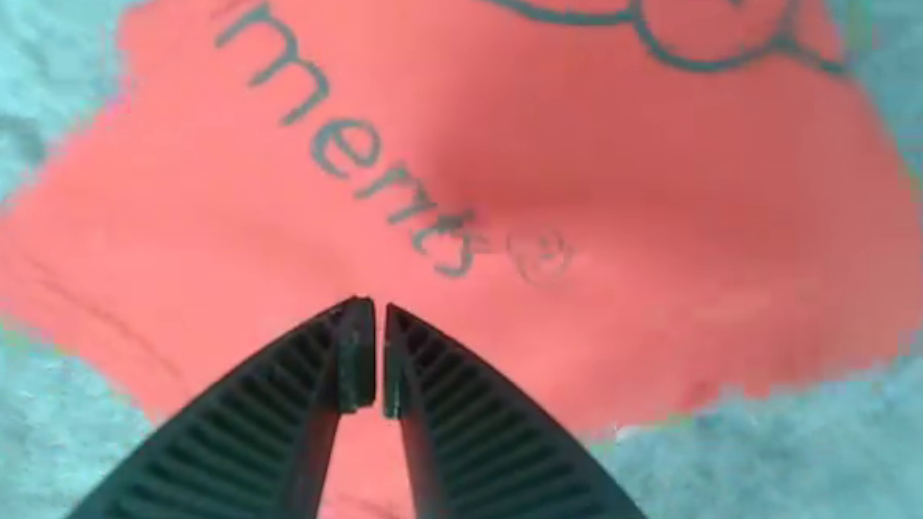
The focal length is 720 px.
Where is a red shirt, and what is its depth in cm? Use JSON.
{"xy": [540, 106], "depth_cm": 15.8}
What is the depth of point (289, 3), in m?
0.15
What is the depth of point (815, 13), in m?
0.15
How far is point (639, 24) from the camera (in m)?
0.15
